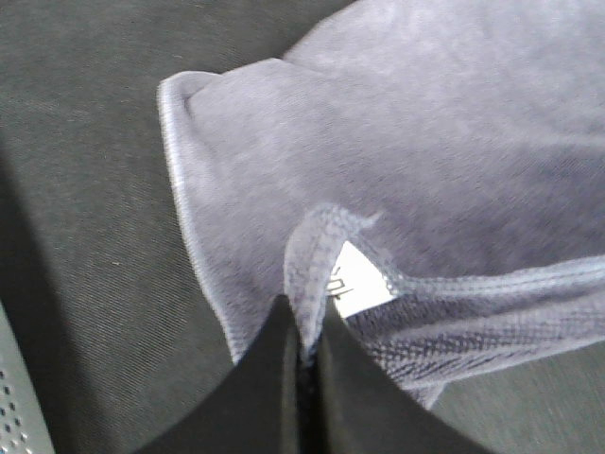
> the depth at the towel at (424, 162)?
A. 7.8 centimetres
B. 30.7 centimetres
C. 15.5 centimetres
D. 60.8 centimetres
B
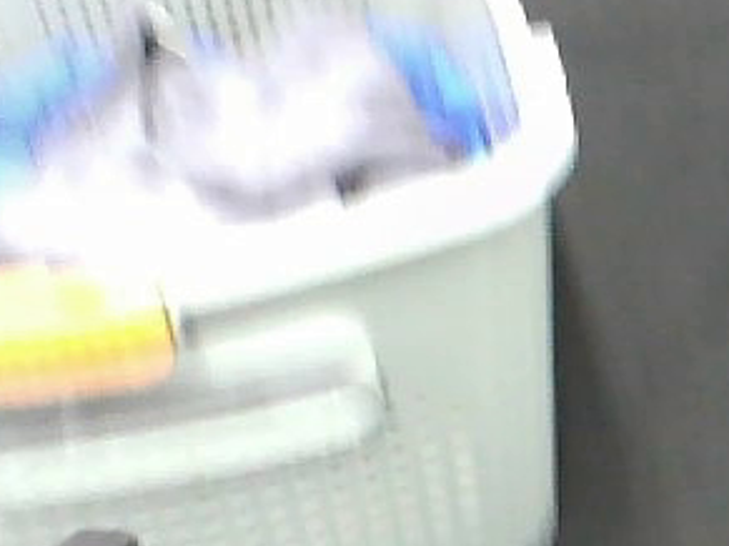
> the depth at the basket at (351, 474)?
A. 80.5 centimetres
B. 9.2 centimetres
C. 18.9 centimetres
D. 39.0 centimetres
D
